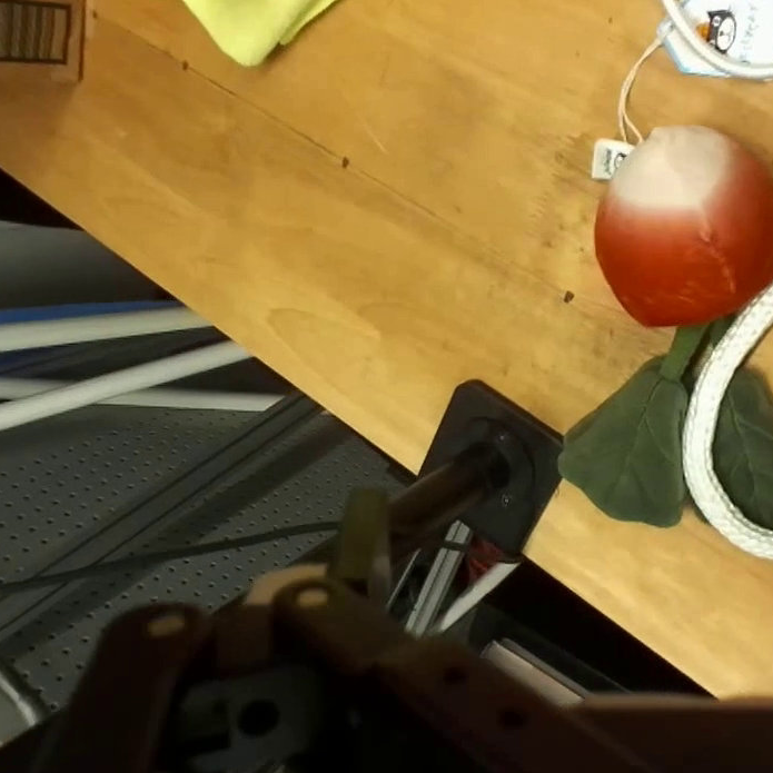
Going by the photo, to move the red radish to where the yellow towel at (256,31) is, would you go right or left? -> Left.
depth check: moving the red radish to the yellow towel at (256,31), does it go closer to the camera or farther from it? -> Farther.
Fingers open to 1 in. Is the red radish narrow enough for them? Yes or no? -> No.
